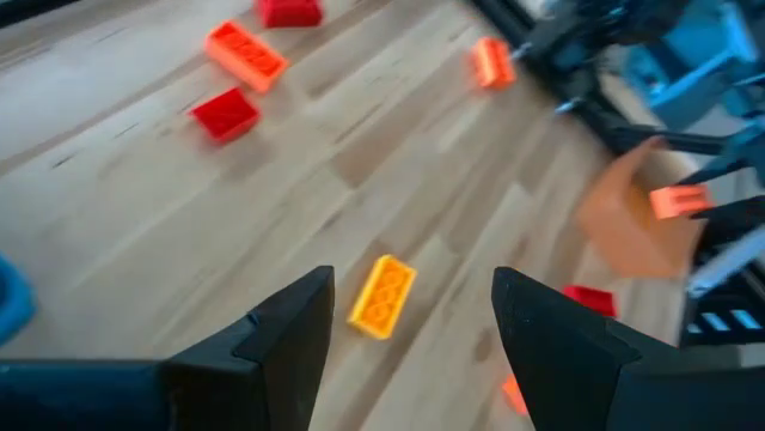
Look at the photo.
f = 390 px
To come in line with the gripper, the long orange block at (234, 48) has to travel across the image to the right.
For the small red block at (227, 115) versus the long orange block at (234, 48) in the camera frame, the vertical direction is down.
The small red block at (227, 115) is out of line with the gripper, and to fix that it must be moved in the image to the right.
